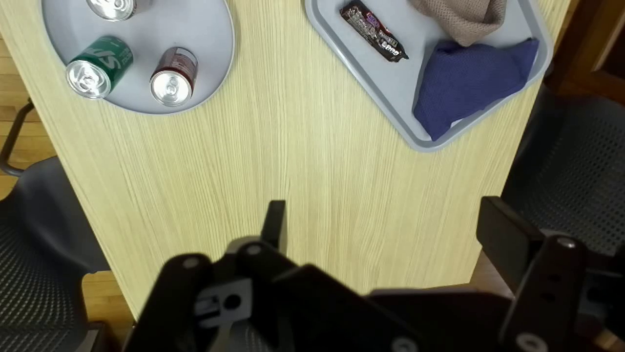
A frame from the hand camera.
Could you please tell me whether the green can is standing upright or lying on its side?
Standing upright
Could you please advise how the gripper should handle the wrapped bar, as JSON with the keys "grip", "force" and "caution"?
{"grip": "pinch across the narrow width", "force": "gentle", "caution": "avoid crushing the bar or tearing its wrapper"}
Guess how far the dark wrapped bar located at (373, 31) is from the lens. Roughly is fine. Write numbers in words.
Twenty-three inches.
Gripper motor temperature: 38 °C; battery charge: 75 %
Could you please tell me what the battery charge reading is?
The battery charge is 75 %.
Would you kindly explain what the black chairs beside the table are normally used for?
They are normally used for sitting on.
